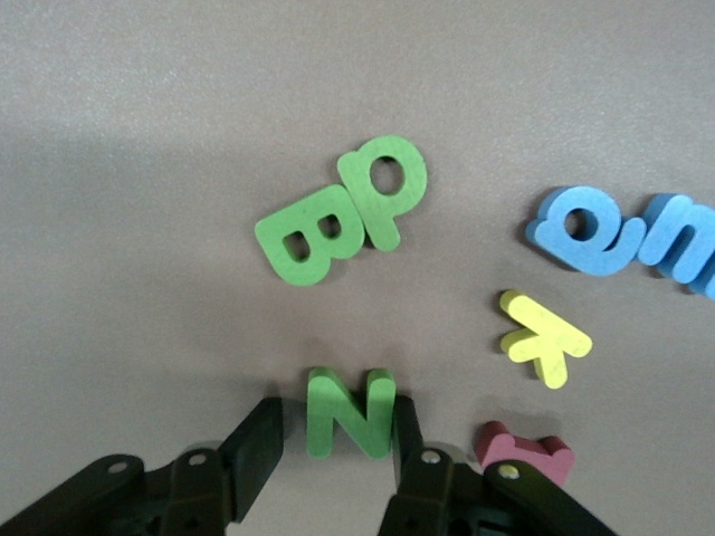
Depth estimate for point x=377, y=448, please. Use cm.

14.8

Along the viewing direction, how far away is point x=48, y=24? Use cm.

12.3

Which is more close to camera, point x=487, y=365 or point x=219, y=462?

point x=219, y=462

